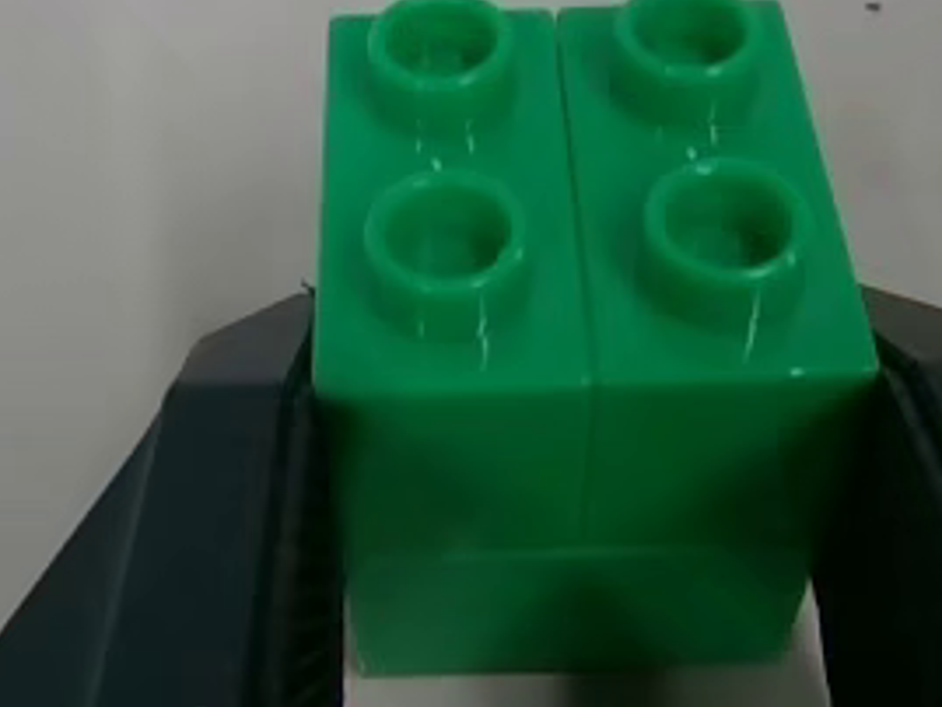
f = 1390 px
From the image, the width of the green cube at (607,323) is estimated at 31 mm.
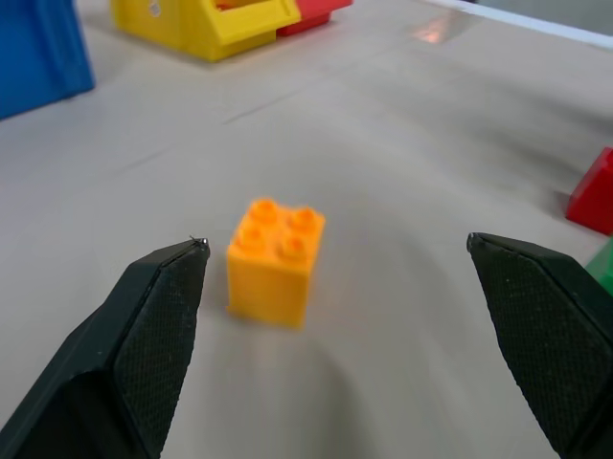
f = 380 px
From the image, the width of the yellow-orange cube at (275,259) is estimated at 30 mm.
